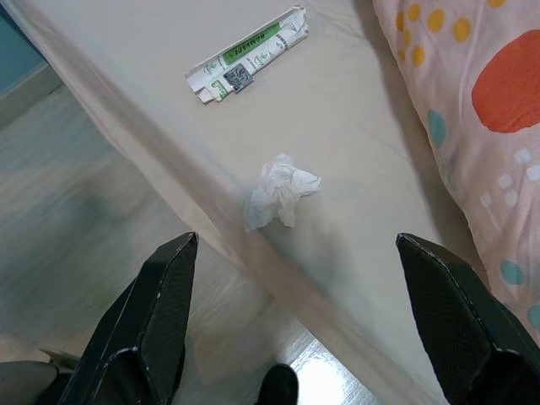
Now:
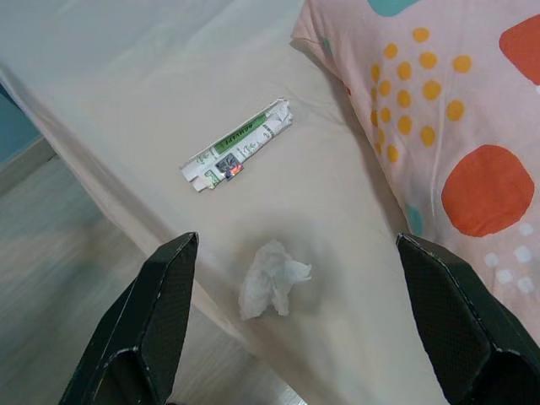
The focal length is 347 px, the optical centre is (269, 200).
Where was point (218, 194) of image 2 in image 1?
[226, 108]
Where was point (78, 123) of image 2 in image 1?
[77, 30]
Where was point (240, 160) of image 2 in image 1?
[250, 72]
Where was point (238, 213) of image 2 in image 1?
[246, 126]
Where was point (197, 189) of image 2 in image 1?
[203, 100]
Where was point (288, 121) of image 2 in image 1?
[304, 33]
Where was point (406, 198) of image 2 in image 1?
[429, 104]
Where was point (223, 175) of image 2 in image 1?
[231, 86]
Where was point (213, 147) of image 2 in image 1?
[222, 55]
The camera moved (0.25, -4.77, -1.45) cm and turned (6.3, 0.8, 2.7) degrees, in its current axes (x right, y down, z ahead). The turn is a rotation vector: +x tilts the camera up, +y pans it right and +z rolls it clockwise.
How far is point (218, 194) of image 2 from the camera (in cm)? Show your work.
In image 1: (226, 108)
Lens distortion: small
Corrected for the turn = (226, 108) rotated by (-6.3, -0.8, -2.7) degrees = (219, 150)
Parallax in y = 150 - 194 = -44 px
Pixels from centre = 150 - 200 = -50 px
Depth = (focal length * move down - pixels from centre * move ahead) / parallax = (347 * (-4.77) - (-50) * (-1.45)) / (-44) = (-1655.19 - 72.5) / (-44) = -1727.69 / (-44) = 39.3 cm
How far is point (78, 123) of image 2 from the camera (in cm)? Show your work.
In image 1: (77, 30)
Lens distortion: small
Corrected for the turn = (77, 30) rotated by (-6.3, -0.8, -2.7) degrees = (73, 83)
Parallax in y = 83 - 123 = -40 px
Pixels from centre = 83 - 200 = -117 px
Depth = (focal length * move down - pixels from centre * move ahead) / parallax = (347 * (-4.77) - (-117) * (-1.45)) / (-40) = (-1655.19 - 169.65) / (-40) = -1824.84 / (-40) = 45.6 cm
